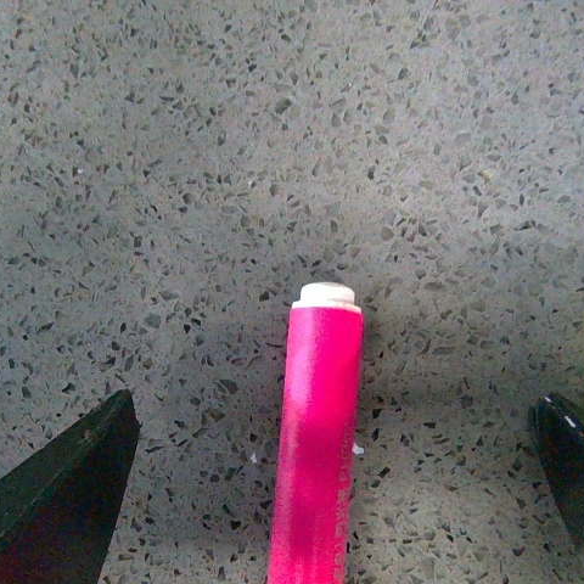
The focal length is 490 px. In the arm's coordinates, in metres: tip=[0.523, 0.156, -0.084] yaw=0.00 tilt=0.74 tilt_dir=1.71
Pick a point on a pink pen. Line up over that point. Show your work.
Pink pen: pixel (308, 535)
Where the gripper would land: (324, 406)
Error right in the picture ≈ -0.003 m
Error up in the picture ≈ -0.024 m
Picture right, in the arm's axes = (cos(yaw), sin(yaw)) = (cos(0.00), sin(0.00)) = (1.000, 0.000)
Picture up, in the arm's axes = (-sin(yaw), cos(yaw)) = (0.000, 1.000)
Move = error right · picture right + error up · picture up = -0.003 · (1.000, 0.000) + (-0.024) · (0.000, 1.000) = (-0.003, -0.024) m
New position = tip + move = (0.523, 0.156) + (-0.003, -0.024) = (0.520, 0.132) m
Length of the move = √((-0.003)² + (-0.024)²) = 0.024 m
Lined up already (within 0.02 m)? 0.024 ≥ 0.02, so no
